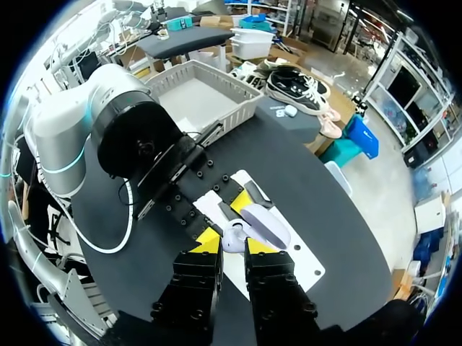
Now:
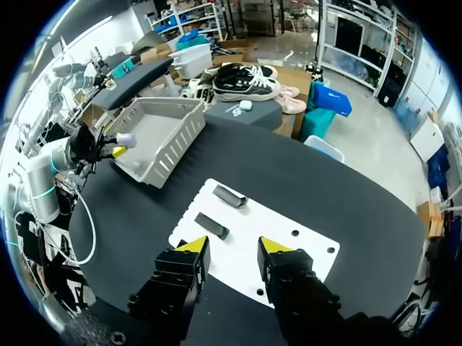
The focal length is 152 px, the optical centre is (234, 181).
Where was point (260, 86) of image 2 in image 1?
[311, 99]
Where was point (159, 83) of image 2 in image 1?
[210, 50]
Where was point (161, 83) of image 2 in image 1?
[211, 51]
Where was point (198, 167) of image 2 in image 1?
[234, 153]
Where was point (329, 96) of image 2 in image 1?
[363, 133]
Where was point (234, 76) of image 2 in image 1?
[291, 79]
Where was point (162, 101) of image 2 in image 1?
[219, 75]
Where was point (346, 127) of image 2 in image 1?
[364, 167]
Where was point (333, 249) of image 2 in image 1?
[319, 272]
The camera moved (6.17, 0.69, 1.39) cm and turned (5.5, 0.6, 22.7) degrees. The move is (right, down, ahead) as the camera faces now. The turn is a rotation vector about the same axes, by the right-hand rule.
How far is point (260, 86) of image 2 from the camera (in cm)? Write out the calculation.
In image 1: (311, 99)
Lens distortion: too large to triangulate
Depth ≈ 53.8 cm
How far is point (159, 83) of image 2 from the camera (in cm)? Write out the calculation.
In image 1: (210, 50)
Lens distortion: too large to triangulate
Depth ≈ 180.5 cm
